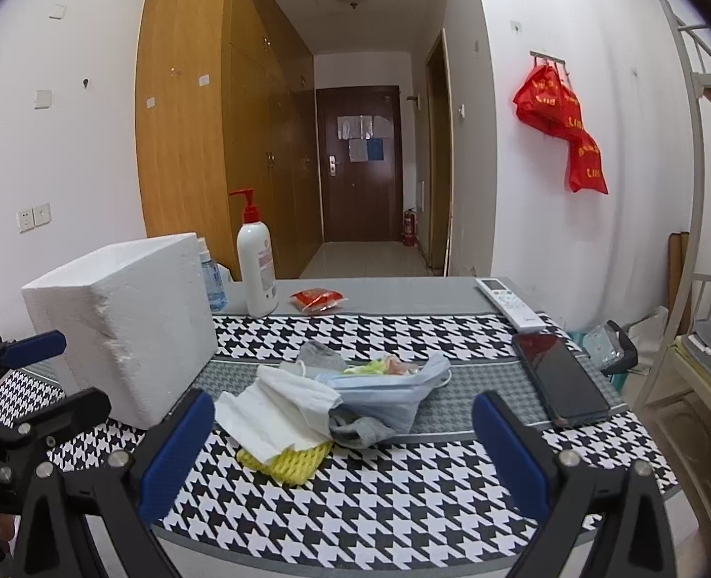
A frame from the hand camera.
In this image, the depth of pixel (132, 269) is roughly 22 cm.
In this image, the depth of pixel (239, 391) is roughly 31 cm.
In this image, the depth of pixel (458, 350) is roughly 37 cm.
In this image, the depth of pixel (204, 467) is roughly 21 cm.
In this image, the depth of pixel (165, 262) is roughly 27 cm.
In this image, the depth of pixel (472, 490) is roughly 19 cm.
